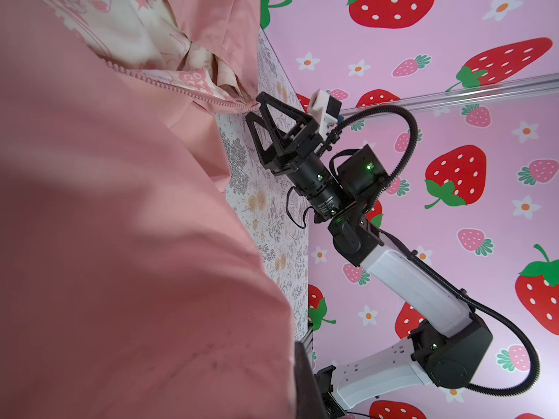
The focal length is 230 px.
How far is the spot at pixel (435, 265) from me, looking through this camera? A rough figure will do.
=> 0.71 m
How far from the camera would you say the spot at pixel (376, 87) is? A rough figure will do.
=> 0.74 m
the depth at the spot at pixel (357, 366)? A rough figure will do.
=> 0.45 m
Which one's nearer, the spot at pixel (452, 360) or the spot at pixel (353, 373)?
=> the spot at pixel (452, 360)
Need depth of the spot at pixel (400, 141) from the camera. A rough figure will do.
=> 0.80 m
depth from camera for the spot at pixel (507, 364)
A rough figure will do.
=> 0.61 m
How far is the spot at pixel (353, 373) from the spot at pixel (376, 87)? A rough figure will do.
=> 0.74 m
